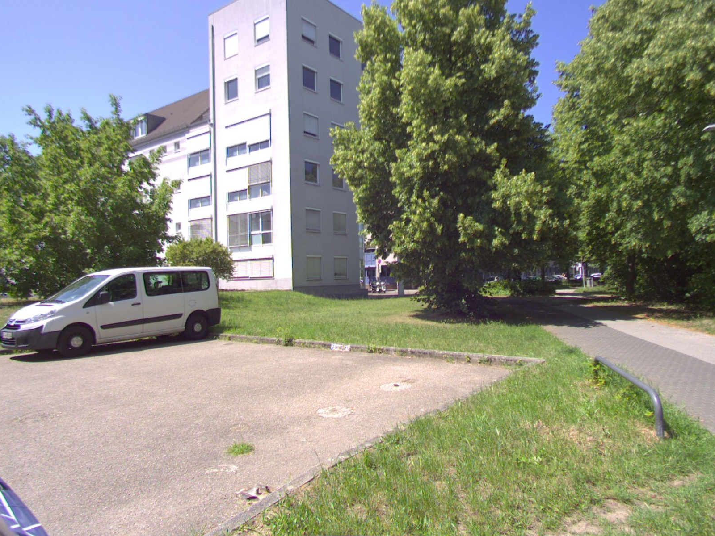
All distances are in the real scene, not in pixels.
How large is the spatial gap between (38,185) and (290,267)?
543 inches

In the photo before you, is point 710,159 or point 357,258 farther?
point 357,258

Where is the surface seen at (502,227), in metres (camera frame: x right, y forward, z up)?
(4.07, 12.58, 1.11)

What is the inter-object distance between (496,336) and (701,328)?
5.38 meters

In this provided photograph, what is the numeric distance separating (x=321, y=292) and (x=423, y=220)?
17.7 m

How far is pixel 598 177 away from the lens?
46.7 ft

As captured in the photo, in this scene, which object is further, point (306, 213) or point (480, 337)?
point (306, 213)

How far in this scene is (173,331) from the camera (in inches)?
442

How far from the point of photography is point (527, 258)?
526 inches

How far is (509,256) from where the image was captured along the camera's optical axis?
13.6 meters

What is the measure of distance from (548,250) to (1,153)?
65.5 feet

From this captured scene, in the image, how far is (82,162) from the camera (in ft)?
59.1

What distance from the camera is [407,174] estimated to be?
13.1 metres

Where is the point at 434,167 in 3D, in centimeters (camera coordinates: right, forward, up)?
(220, 1276, 278)

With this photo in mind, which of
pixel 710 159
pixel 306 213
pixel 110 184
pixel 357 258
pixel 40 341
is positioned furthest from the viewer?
pixel 357 258

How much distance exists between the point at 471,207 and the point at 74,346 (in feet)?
35.4

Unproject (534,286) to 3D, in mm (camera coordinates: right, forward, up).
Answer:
(10951, 27813, -1132)

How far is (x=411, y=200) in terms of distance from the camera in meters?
13.4

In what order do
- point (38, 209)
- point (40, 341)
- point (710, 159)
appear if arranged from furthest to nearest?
point (38, 209) → point (710, 159) → point (40, 341)

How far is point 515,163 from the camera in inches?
566

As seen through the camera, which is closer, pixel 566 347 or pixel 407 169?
pixel 566 347

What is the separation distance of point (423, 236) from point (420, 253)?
123cm

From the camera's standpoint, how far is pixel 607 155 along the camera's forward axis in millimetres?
13458
